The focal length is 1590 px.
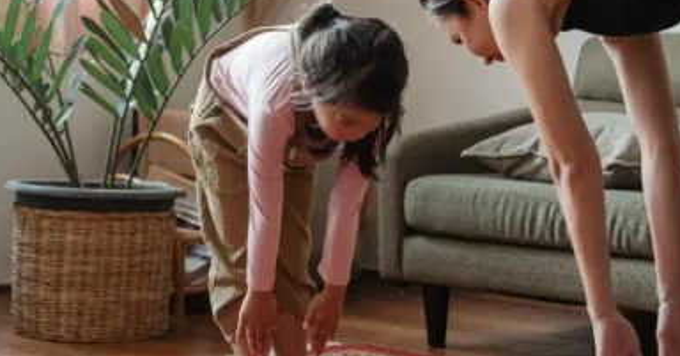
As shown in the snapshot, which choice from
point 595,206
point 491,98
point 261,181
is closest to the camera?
point 595,206

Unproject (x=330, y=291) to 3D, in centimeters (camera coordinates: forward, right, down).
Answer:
(248, -2, 18)

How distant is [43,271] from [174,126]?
96 centimetres

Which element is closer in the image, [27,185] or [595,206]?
[595,206]

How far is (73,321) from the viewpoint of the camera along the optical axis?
363 cm

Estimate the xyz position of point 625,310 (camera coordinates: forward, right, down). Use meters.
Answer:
(3.50, 0.63, 0.29)

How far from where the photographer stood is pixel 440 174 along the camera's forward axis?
3.70 m

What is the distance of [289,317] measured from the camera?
2.66 m

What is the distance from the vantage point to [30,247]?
3672 mm

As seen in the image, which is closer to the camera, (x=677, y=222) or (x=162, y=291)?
(x=677, y=222)

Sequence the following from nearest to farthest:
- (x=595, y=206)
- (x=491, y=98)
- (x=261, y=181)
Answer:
(x=595, y=206)
(x=261, y=181)
(x=491, y=98)

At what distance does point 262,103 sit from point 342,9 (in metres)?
2.60

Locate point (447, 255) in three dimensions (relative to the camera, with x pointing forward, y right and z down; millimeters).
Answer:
(3560, 240, 174)

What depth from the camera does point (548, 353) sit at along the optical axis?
3.64 metres

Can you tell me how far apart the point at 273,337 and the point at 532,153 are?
1142 mm

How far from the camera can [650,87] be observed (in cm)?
206

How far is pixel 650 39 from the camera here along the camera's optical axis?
2.04m

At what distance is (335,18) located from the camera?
2.39m

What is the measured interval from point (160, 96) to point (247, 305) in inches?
60.9

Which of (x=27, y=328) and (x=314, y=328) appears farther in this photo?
(x=27, y=328)

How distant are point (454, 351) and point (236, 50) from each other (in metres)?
1.25

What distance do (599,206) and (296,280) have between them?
90cm

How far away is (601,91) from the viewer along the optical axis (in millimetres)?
3989
